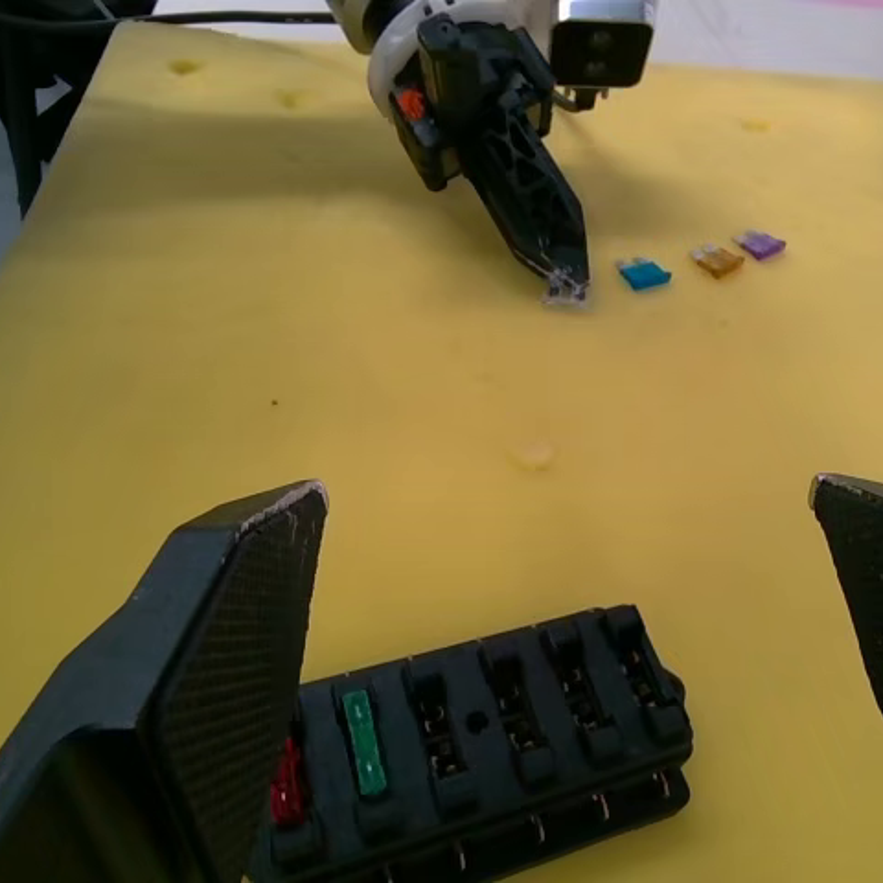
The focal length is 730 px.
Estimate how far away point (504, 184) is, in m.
0.282
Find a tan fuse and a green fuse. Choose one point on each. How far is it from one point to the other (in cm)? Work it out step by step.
Tan fuse: pixel (716, 260), depth ~ 31.3 cm
Green fuse: pixel (359, 768), depth ~ 14.1 cm
Difference in the image plane ~ 18.4 cm
Depth difference = 31.3 - 14.1 = 17.2 cm
Total distance = sqrt(difference in the image plane**2 + depth difference**2) = sqrt(18.4**2 + 17.2**2) = 25.2 cm
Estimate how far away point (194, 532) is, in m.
0.074
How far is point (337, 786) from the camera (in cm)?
14.2
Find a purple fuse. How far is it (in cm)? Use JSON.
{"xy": [758, 245], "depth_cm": 32.4}
